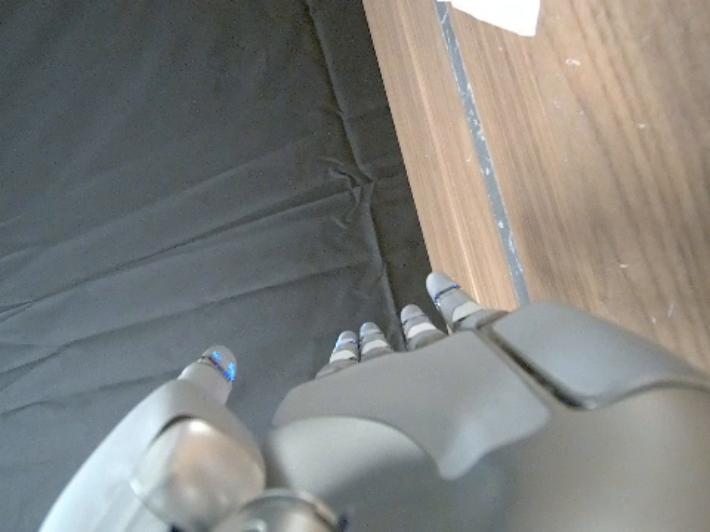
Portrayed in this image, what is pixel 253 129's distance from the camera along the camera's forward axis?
0.550 meters

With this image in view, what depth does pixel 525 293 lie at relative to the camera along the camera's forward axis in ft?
0.797

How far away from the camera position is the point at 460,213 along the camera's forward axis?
0.332m

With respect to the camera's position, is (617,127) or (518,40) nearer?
(617,127)

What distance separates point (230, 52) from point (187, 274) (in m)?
0.366

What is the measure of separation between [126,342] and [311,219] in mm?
365

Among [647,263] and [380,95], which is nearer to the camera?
[647,263]

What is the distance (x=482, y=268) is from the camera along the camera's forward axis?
0.308m

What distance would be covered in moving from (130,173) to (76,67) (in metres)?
0.243

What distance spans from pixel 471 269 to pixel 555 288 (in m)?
0.138

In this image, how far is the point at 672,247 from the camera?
0.127 meters

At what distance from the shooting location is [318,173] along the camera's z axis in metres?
0.534

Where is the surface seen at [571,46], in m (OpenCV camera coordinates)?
(0.091, -0.086, 0.151)

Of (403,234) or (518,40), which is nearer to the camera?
(518,40)

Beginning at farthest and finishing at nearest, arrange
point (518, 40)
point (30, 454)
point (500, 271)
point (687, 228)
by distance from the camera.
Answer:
point (30, 454) → point (500, 271) → point (518, 40) → point (687, 228)

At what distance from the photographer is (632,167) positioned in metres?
0.136

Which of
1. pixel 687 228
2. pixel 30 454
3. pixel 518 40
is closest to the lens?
pixel 687 228

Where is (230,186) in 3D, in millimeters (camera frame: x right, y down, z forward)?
(-212, -122, 539)

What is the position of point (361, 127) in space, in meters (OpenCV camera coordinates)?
(0.008, -0.205, 0.539)

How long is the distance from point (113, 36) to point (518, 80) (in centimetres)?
74.4

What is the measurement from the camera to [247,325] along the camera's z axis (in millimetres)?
510

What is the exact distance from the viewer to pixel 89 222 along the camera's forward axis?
54.8 centimetres

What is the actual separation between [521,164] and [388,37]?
33.1cm
